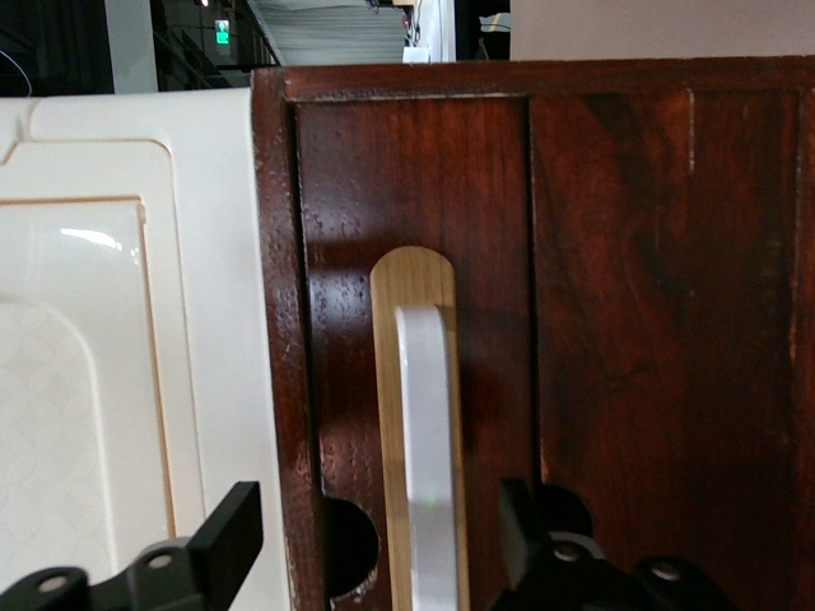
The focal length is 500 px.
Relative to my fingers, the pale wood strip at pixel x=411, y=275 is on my right.
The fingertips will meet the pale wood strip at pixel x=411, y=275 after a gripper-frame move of 0.012 m to the right, 0.063 m up and 0.017 m forward.
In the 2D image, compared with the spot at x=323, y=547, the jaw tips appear higher.
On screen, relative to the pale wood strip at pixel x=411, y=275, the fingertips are lower.
